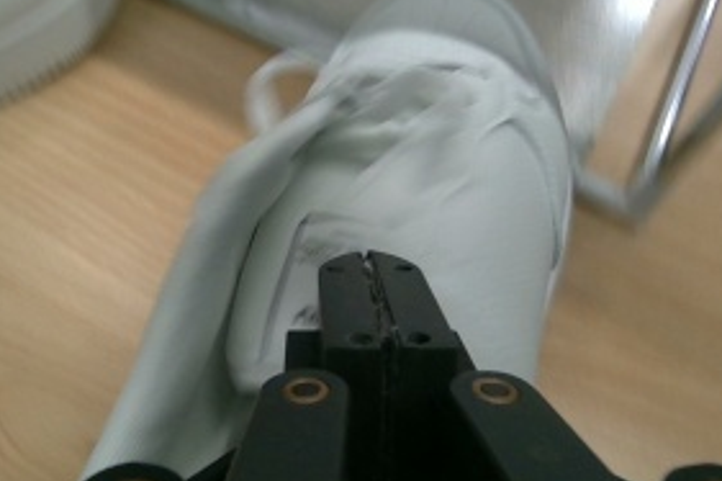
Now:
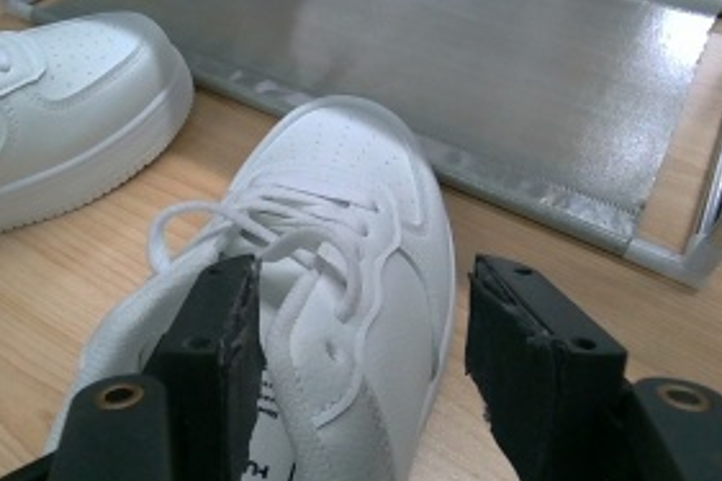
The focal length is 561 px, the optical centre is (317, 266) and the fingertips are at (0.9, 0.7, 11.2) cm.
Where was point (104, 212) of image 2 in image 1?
[12, 118]
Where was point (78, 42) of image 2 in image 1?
out of view
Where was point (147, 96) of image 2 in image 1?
out of view
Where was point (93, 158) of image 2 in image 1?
out of view
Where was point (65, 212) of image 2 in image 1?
out of view
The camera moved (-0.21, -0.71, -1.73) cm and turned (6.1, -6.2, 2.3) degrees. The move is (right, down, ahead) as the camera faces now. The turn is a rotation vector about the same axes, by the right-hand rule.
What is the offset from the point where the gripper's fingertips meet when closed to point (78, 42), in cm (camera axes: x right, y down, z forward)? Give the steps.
In image 1: out of view, so can't triangulate
Depth ≈ 28.0 cm
Right of the camera = (x − centre x) × depth ÷ focal length = (78 − 317) × 28.0 ÷ 561 = -11.9 cm
Down from the camera = (y − centre y) × depth ÷ focal length = (42 − 266) × 28.0 ÷ 561 = -11.2 cm
From the fingertips = (right, down, depth) − fingertips = (-11.9, -11.2, 28.0) − (0.9, 0.7, 11.2) = (-12.8, -11.9, 16.8) cm
Between the fingers? no
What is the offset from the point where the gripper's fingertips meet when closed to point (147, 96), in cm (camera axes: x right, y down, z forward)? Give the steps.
In image 1: out of view, so can't triangulate
Depth ≈ 29.3 cm
Right of the camera = (x − centre x) × depth ÷ focal length = (147 − 317) × 29.3 ÷ 561 = -8.9 cm
Down from the camera = (y − centre y) × depth ÷ focal length = (96 − 266) × 29.3 ÷ 561 = -8.9 cm
From the fingertips = (right, down, depth) − fingertips = (-8.9, -8.9, 29.3) − (0.9, 0.7, 11.2) = (-9.8, -9.6, 18.1) cm
Between the fingers? no
